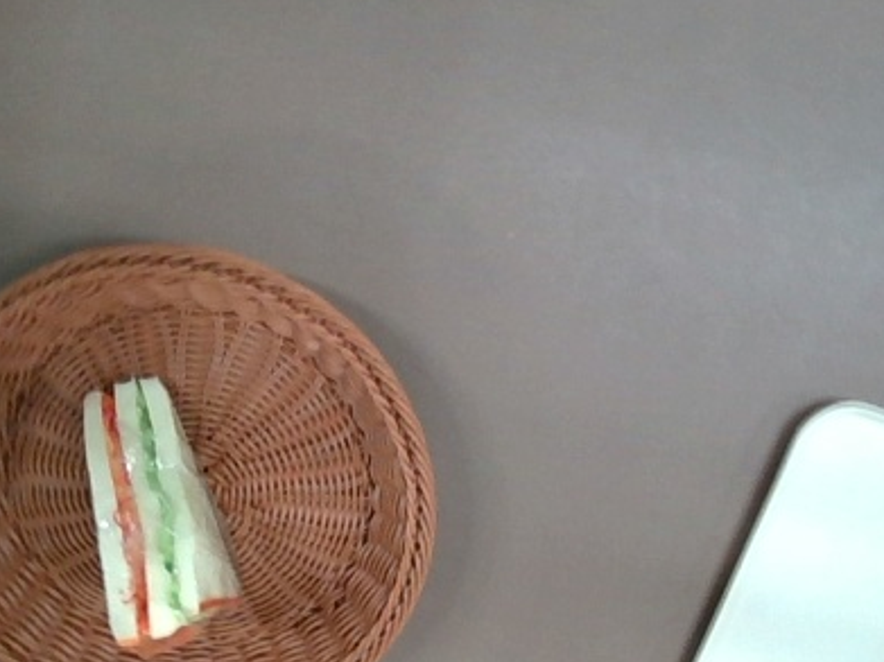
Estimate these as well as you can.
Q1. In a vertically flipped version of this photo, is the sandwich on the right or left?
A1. left

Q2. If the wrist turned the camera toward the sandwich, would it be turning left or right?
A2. left

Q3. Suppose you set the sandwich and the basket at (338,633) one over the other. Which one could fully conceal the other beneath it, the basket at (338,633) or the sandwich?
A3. the basket

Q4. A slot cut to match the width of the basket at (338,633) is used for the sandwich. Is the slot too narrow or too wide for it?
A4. too wide

